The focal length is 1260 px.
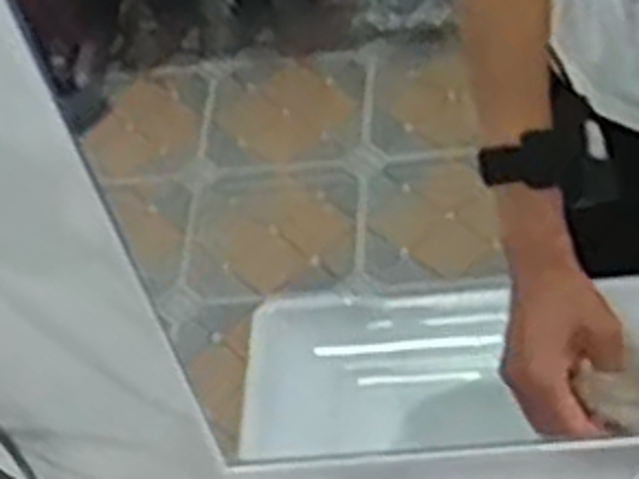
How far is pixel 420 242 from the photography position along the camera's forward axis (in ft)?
7.117

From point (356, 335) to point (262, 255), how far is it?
3.965ft

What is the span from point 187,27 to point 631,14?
1808 mm

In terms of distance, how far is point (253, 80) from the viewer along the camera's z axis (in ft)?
8.496

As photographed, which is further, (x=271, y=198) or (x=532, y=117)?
(x=271, y=198)

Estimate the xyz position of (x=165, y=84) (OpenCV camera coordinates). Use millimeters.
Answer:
(-280, -284, 2407)

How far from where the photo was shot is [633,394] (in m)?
0.757

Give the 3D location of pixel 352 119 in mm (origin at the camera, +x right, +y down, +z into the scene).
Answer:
(67, -233, 2506)

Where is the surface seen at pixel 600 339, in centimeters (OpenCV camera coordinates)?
(17.2, 6.1, 76.0)

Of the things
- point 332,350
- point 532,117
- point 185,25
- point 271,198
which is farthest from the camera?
point 185,25

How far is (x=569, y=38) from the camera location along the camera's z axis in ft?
3.011

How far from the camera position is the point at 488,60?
800 millimetres

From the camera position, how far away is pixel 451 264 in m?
2.146

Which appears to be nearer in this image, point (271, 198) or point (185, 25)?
point (271, 198)

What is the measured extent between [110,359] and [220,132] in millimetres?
1757

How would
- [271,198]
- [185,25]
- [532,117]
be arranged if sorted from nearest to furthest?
[532,117]
[271,198]
[185,25]

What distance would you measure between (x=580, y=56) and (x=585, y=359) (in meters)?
0.259

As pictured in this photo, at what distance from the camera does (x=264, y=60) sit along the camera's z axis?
2.630 m

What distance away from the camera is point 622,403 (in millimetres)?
758

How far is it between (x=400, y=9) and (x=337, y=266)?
64.9 centimetres

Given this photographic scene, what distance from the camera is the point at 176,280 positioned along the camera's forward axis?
76.06 inches

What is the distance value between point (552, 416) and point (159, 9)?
192.7 centimetres
